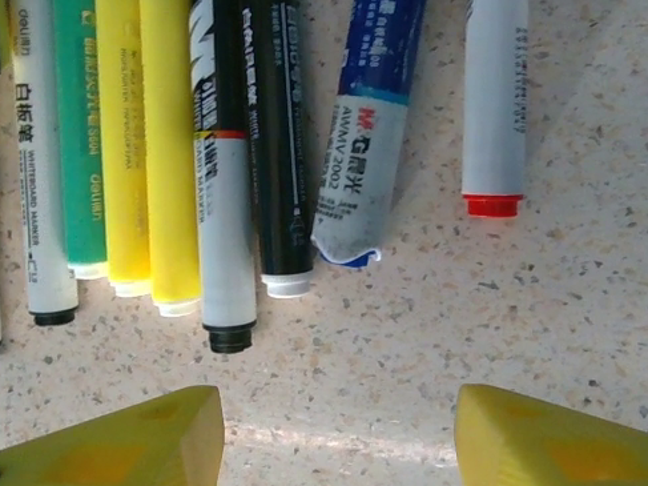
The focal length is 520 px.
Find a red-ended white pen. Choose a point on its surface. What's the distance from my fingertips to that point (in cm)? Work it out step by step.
Where the fingertips would meet: at (338, 412), depth ≈ 9.3 cm
Red-ended white pen: at (495, 68), depth ≈ 12.7 cm
Ahead = object depth - fingertip depth = 12.7 - 9.3 = 3.4 cm
Right of the fingertips ≈ 3.9 cm
Down from the fingertips ≈ -7.1 cm
Distance = √(ahead² + right² + down²) = √(3.4² + 3.9² + (-7.1)²) = 8.8 cm
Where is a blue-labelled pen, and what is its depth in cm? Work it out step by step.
Location: (375, 93)
Opposite edges: (341, 71), (412, 83)
Size in pixels = √((412 - 341)² + (83 - 71)²) = 72 px
Actual size ≈ 1.8 cm
Depth = focal length · actual size / size in pixels = 520 · 1.8 / 72 = 13.0 cm
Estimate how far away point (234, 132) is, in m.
0.148
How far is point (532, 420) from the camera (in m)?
0.074
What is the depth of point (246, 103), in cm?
14.8
